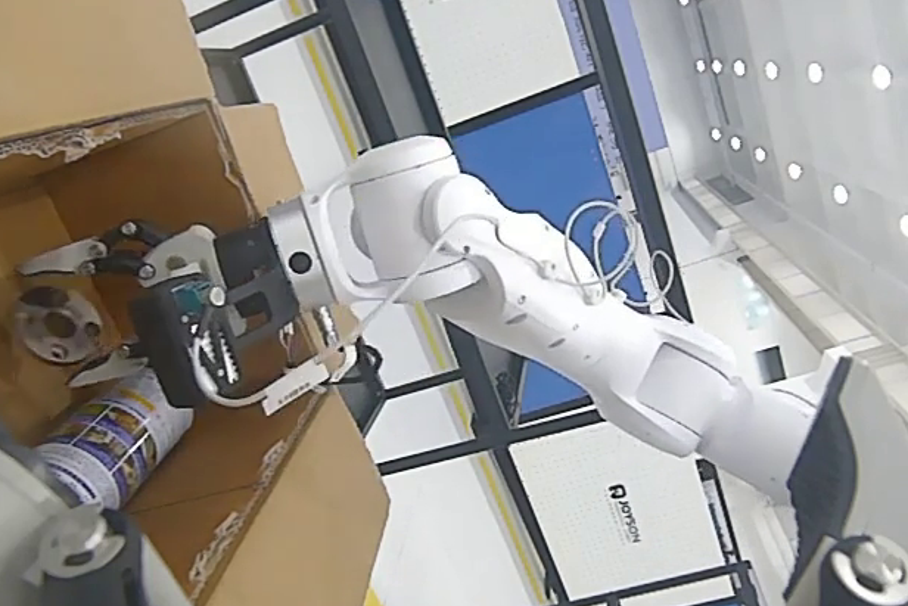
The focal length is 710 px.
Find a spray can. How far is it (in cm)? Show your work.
Pixel: (117, 435)
Edges: (82, 404), (151, 473)
Span in the image = sqrt((151 - 82)^2 + (473 - 404)^2) = 98 px
Actual span ≈ 6.3 cm
Depth = focal length * actual span / span in the image = 710 * 6.3 / 98 = 45.6 cm
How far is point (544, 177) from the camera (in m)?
3.171
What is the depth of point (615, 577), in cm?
365.2
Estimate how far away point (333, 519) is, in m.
0.497
